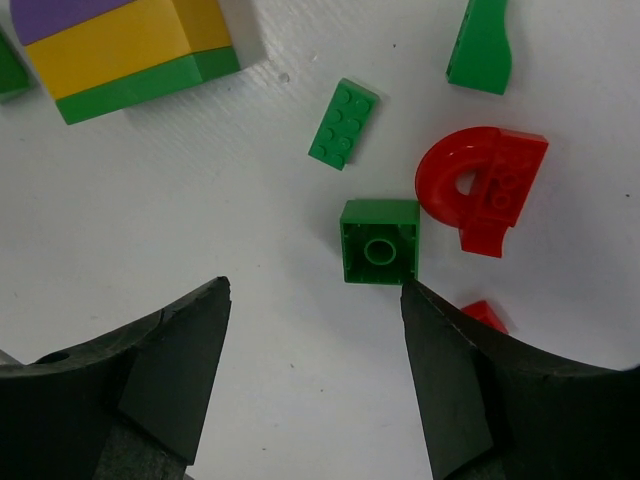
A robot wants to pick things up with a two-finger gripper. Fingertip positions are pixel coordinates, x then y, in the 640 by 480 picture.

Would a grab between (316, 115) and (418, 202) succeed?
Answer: No

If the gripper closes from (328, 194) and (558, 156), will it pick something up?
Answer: Yes

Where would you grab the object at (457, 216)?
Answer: [[332, 205], [529, 209]]

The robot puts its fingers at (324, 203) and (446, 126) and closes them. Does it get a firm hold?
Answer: No

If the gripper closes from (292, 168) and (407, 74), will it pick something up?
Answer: Yes

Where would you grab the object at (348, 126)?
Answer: [[299, 103], [385, 146]]

